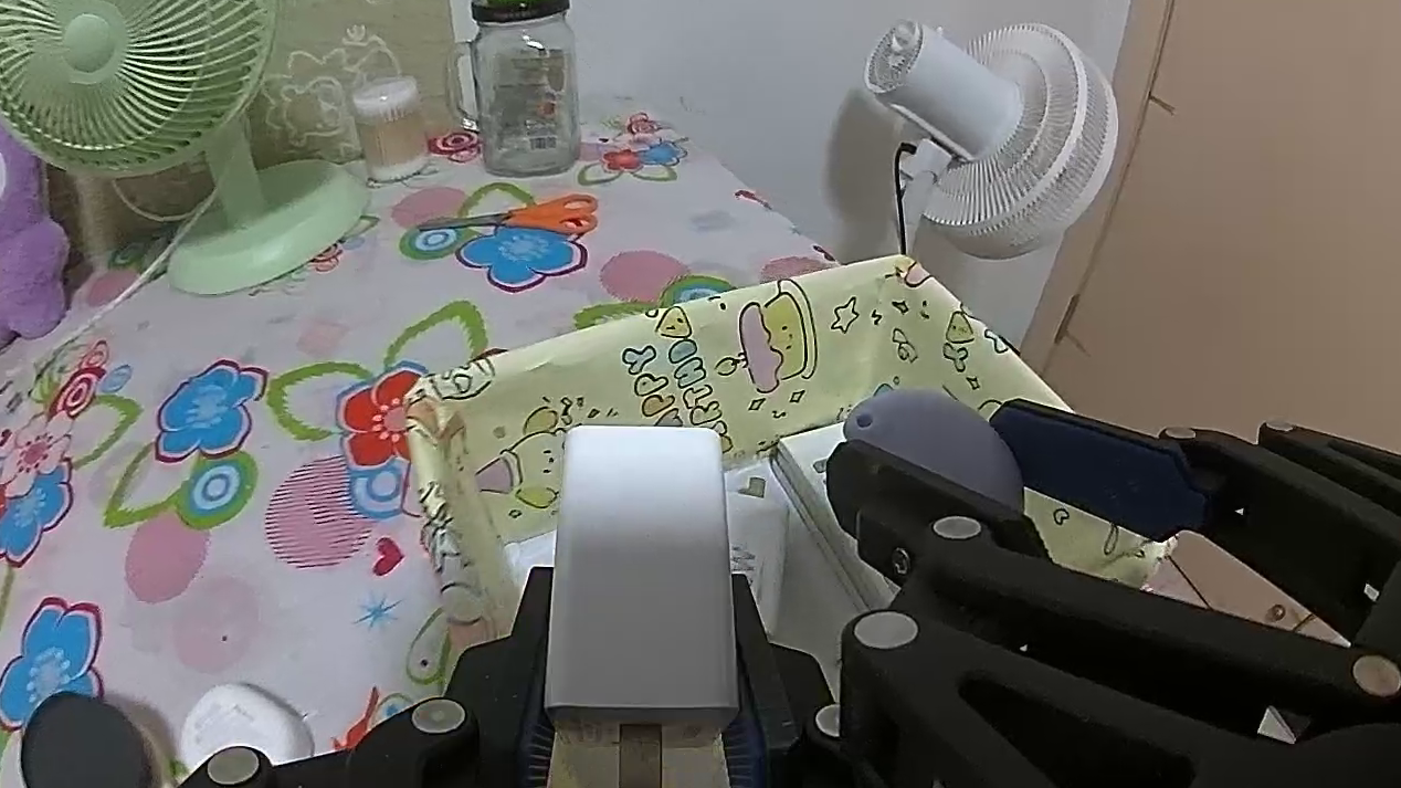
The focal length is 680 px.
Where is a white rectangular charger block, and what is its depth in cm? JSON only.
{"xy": [644, 586], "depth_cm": 9.1}
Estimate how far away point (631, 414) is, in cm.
23.4
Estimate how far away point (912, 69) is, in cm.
54.8
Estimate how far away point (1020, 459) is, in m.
0.13
